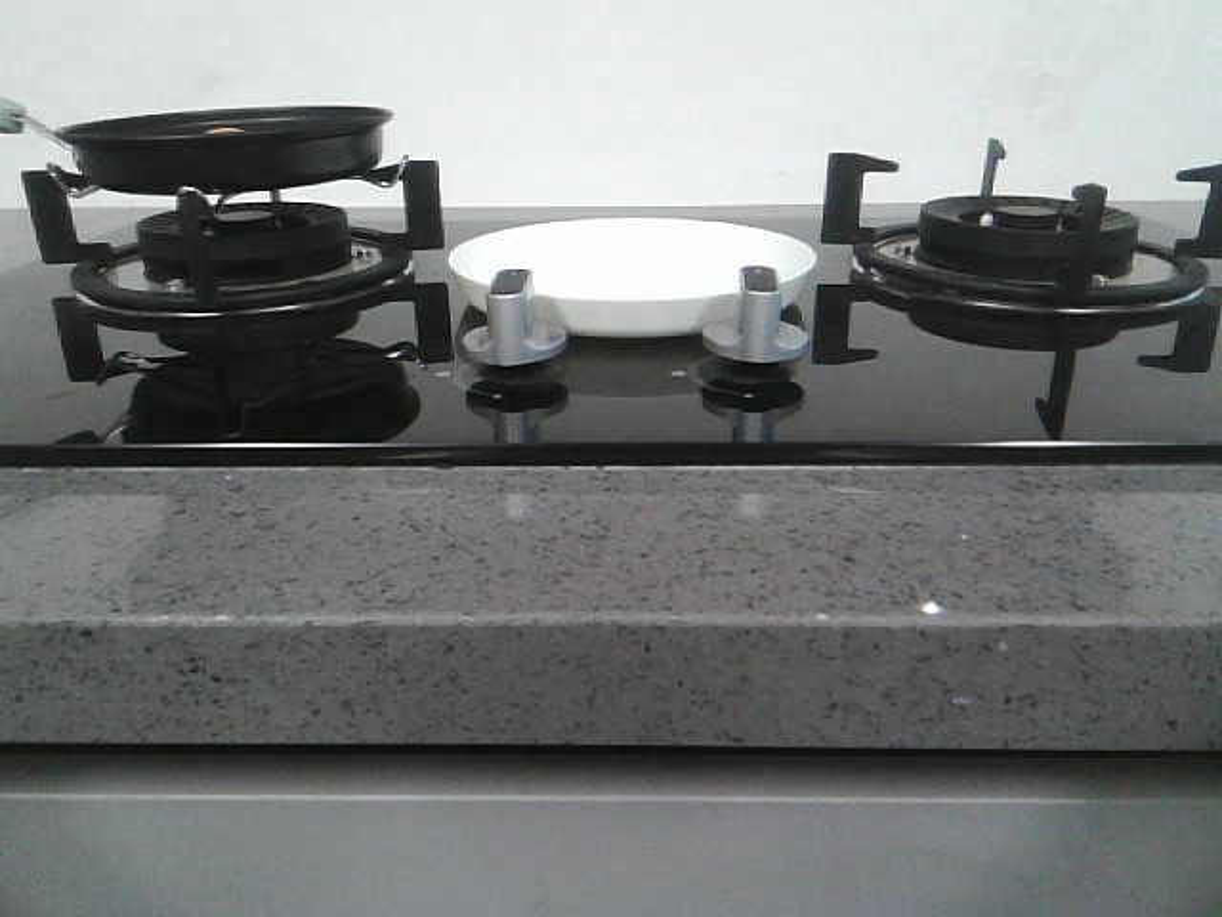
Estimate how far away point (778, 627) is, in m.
0.231
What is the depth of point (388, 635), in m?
0.233
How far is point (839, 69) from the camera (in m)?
0.747
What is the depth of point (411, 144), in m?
0.774
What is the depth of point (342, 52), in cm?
74.9
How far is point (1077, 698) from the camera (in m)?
0.239
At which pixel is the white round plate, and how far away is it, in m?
(581, 262), 0.556 m
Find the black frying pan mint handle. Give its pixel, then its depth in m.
(191, 149), 0.440 m
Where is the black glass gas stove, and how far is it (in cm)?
(365, 333), 83.5 cm
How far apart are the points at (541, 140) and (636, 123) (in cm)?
7.9
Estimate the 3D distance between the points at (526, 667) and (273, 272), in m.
0.334
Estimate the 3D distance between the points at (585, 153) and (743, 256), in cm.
30.1
